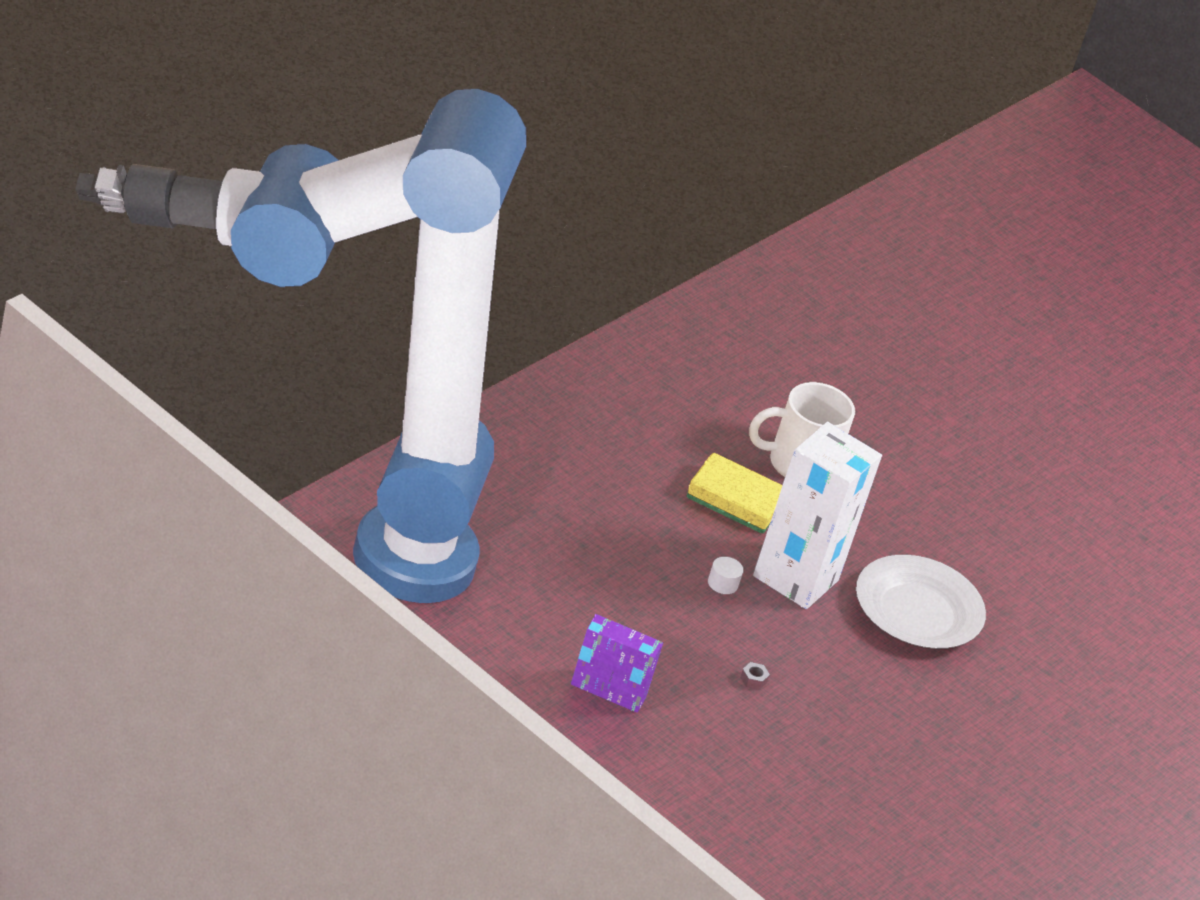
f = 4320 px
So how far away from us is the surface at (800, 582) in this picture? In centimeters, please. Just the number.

476

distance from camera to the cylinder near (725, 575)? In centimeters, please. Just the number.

475

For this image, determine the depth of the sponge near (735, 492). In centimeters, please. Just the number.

486

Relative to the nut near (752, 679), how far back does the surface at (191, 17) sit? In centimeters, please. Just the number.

220

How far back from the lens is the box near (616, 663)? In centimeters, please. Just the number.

456

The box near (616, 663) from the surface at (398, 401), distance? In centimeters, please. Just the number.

175

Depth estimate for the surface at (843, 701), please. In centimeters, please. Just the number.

467

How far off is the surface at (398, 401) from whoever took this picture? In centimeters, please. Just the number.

625

